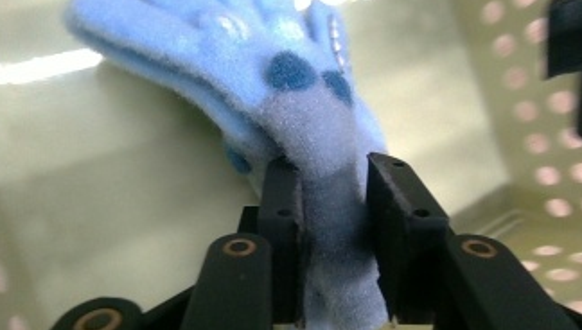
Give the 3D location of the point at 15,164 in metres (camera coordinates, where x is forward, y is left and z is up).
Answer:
(0.123, 0.086, 0.000)

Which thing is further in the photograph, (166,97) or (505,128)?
(505,128)

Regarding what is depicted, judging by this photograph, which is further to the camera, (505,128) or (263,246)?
(505,128)

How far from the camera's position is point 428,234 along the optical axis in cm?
6.6

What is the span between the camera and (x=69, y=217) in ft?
0.416

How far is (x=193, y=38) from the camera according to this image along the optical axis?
0.086m

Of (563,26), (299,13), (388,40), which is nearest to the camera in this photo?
(563,26)

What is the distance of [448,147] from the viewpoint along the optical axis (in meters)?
0.177

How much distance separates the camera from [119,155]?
0.437 ft

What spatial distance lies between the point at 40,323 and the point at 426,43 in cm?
18.3

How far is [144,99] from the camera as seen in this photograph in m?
0.137

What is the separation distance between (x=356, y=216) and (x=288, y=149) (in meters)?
0.022

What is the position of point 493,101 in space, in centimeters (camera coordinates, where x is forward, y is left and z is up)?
(17.6, -9.3, 2.9)

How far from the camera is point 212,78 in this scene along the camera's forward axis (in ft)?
0.283

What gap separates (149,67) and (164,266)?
0.239ft

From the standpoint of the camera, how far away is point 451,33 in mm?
181

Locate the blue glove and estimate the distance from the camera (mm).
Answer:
[281,99], 86 mm

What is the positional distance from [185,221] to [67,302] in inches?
1.71
